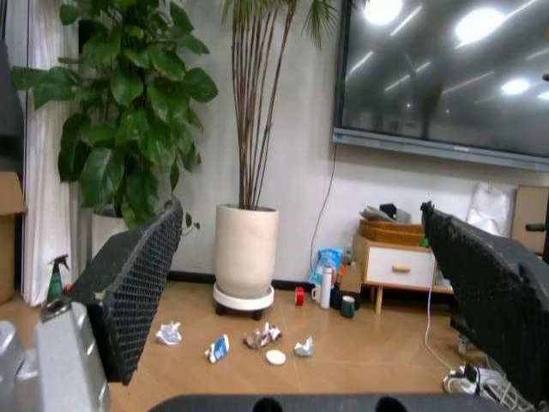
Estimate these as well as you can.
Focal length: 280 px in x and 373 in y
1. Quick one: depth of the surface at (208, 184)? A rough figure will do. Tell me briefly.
About 2.1 m.
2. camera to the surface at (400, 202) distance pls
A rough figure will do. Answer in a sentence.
It's about 2.2 m away.
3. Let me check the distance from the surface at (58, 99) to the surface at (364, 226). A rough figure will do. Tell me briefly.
Best guess: 1.9 m.
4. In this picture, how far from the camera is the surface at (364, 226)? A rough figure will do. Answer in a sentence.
That's 2.1 m.
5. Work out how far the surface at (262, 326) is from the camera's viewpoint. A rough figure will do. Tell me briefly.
1.6 m, roughly.
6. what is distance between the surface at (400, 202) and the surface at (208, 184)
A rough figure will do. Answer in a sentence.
They're about 1.5 m apart.
